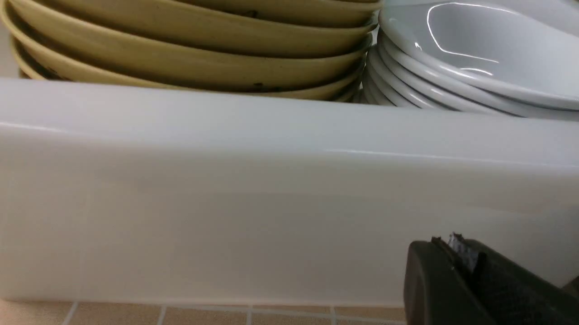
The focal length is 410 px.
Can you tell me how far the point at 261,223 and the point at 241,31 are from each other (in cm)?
8.4

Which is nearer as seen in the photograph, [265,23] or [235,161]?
[235,161]

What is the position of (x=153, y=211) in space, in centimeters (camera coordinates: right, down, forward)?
(-5.0, 1.6, 14.8)

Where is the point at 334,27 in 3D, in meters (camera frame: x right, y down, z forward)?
(0.021, -0.069, 0.200)

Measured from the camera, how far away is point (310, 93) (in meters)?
0.210

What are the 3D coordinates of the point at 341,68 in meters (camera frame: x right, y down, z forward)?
(0.027, -0.052, 0.217)

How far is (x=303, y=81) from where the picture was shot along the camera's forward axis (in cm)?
20.5

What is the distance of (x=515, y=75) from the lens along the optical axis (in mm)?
248

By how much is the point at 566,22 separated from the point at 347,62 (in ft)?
0.563

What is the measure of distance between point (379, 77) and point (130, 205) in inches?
5.32

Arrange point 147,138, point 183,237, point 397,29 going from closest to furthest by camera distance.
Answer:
point 147,138 < point 183,237 < point 397,29

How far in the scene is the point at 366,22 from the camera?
222 millimetres

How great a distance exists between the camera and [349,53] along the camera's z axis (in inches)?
8.55

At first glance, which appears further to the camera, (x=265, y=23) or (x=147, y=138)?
(x=265, y=23)

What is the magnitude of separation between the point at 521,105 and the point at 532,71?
0.100 metres

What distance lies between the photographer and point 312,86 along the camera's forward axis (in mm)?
213

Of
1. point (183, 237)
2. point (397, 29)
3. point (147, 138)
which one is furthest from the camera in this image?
point (397, 29)

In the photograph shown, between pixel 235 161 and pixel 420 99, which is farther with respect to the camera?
pixel 420 99

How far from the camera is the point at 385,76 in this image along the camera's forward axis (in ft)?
0.671

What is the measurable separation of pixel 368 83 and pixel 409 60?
30 mm

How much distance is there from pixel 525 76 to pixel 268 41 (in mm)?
163

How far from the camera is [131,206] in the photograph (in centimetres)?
14.5

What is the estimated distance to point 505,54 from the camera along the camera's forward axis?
25.6 centimetres
